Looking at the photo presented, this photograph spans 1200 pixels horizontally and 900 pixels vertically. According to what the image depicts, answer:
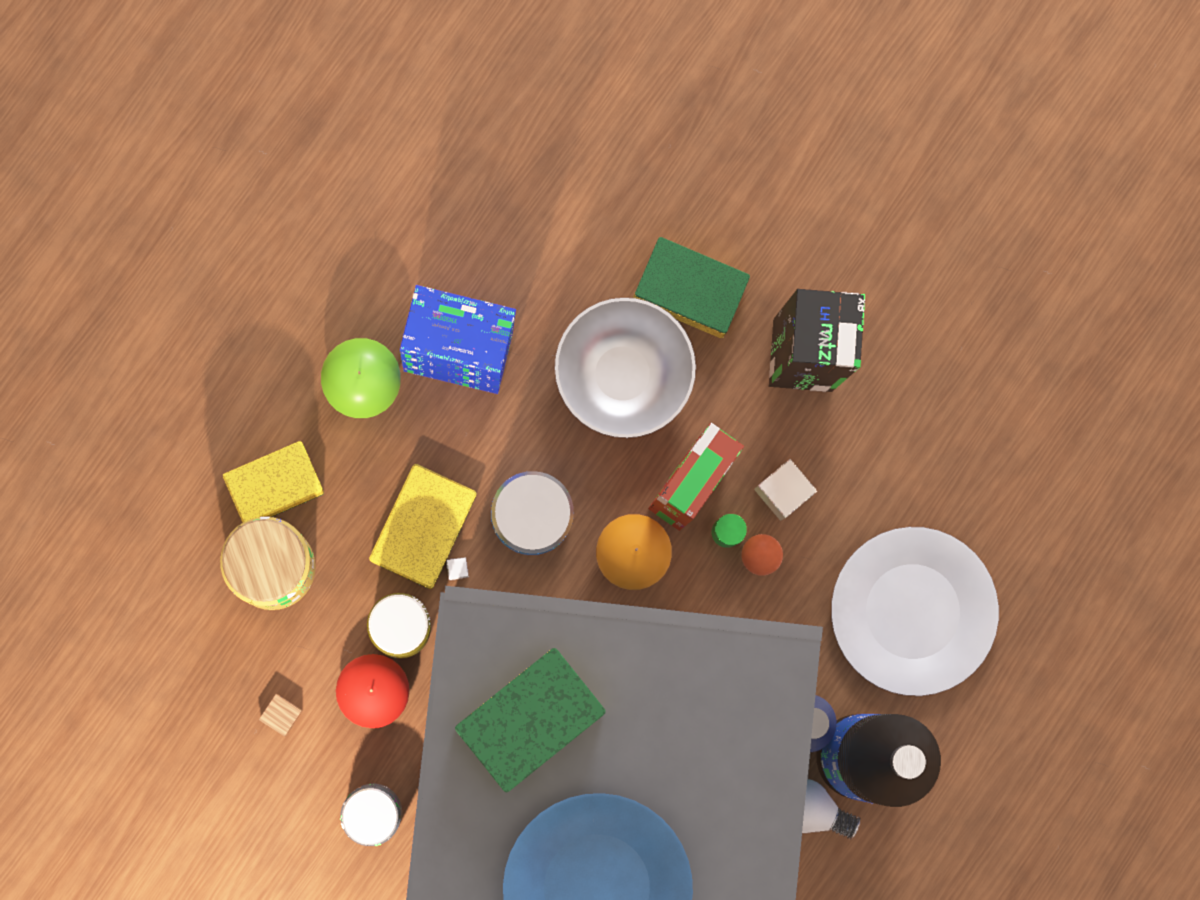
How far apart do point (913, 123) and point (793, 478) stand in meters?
0.411

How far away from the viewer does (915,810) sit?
2.712m

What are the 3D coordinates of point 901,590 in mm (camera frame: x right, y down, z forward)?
(315, 147, 2730)

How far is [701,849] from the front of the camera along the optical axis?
2.176 metres

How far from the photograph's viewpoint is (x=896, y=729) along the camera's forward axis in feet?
8.070

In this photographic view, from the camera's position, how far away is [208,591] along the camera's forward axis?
106.16 inches

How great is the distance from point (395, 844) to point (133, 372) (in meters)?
0.559

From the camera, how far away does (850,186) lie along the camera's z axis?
277.5 centimetres

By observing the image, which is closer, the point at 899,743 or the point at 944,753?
the point at 899,743

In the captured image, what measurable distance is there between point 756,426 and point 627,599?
0.227 metres

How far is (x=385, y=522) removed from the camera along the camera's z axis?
2.713 meters

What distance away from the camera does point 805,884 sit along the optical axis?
2.698 metres

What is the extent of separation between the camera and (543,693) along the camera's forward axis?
2152mm

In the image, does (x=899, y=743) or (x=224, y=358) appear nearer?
(x=899, y=743)

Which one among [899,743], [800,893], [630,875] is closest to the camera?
[630,875]

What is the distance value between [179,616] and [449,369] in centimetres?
38.4

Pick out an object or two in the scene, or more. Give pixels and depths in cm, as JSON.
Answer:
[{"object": "cylinder", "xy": [729, 530], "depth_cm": 268.7}, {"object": "bottle", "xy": [880, 759], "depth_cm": 244.0}]

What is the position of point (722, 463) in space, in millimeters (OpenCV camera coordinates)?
(121, 13, 2574)
